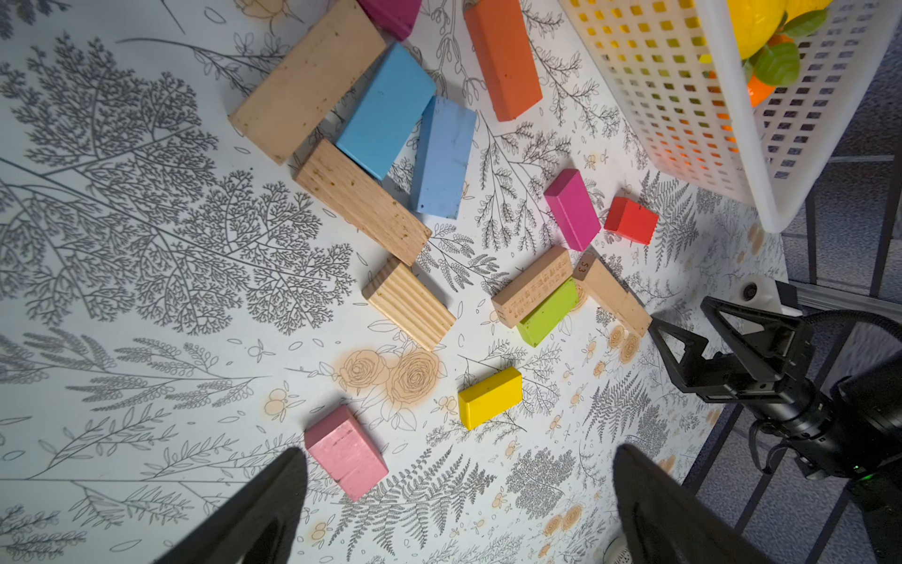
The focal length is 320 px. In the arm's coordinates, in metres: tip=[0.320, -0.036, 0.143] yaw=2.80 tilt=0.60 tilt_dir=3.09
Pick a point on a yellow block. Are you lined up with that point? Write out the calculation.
Yellow block: pixel (496, 394)
Going straight down, the gripper lands at: (345, 314)
Gap right in the image ~ 0.109 m
Gap up in the image ~ -0.088 m
Image right, in the arm's axes = (cos(yaw), sin(yaw)) = (cos(2.80), sin(2.80)) = (-0.942, 0.335)
Image up, in the arm's axes = (-sin(yaw), cos(yaw)) = (-0.335, -0.942)
Move = gap right * image right + gap up * image up = 0.109 * (-0.942, 0.335) + (-0.088) * (-0.335, -0.942) = (-0.073, 0.119) m
Goal = tip + move = (0.320, -0.036) + (-0.073, 0.119) = (0.247, 0.083) m
Distance to move = sqrt((-0.073)**2 + 0.119**2) = 0.140 m
Lined up (within 0.02 m)? 0.140 >= 0.02, so no
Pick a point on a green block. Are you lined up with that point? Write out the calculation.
Green block: pixel (559, 304)
Going straight down, the gripper lands at: (345, 314)
Gap right in the image ~ 0.172 m
Gap up in the image ~ -0.024 m, ignoring height (the point only appears above the landing spot because of the viewpoint)
Image right, in the arm's axes = (cos(yaw), sin(yaw)) = (cos(2.80), sin(2.80)) = (-0.942, 0.335)
Image up, in the arm's axes = (-sin(yaw), cos(yaw)) = (-0.335, -0.942)
Move = gap right * image right + gap up * image up = 0.172 * (-0.942, 0.335) + (-0.024) * (-0.335, -0.942) = (-0.154, 0.080) m
Goal = tip + move = (0.320, -0.036) + (-0.154, 0.080) = (0.166, 0.044) m
Distance to move = sqrt((-0.154)**2 + 0.080**2) = 0.174 m
Lined up (within 0.02 m)? 0.174 >= 0.02, so no
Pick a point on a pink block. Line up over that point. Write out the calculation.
Pink block: pixel (568, 198)
Going straight down, the gripper lands at: (345, 314)
Gap right in the image ~ 0.168 m
Gap up in the image ~ 0.059 m
Image right, in the arm's axes = (cos(yaw), sin(yaw)) = (cos(2.80), sin(2.80)) = (-0.942, 0.335)
Image up, in the arm's axes = (-sin(yaw), cos(yaw)) = (-0.335, -0.942)
Move = gap right * image right + gap up * image up = 0.168 * (-0.942, 0.335) + 0.059 * (-0.335, -0.942) = (-0.178, 0.001) m
Goal = tip + move = (0.320, -0.036) + (-0.178, 0.001) = (0.142, -0.035) m
Distance to move = sqrt((-0.178)**2 + 0.001**2) = 0.178 m
Lined up already (within 0.02 m)? 0.178 >= 0.02, so no
